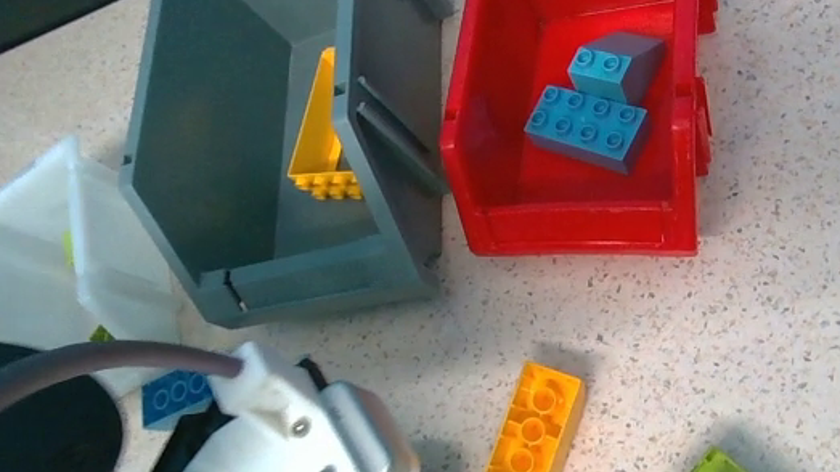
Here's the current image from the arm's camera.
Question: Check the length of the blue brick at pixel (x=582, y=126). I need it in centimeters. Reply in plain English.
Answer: A ruler laid along the blue brick at pixel (x=582, y=126) would read about 6.6 centimeters.

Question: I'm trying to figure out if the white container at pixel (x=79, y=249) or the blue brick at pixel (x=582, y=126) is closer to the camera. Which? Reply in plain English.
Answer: Comparing the white container at pixel (x=79, y=249) and the blue brick at pixel (x=582, y=126), the smaller distance from the camera belongs to the blue brick.

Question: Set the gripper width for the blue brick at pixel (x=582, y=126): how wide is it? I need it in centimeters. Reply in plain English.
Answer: The width of the blue brick at pixel (x=582, y=126) is 3.5 centimeters.

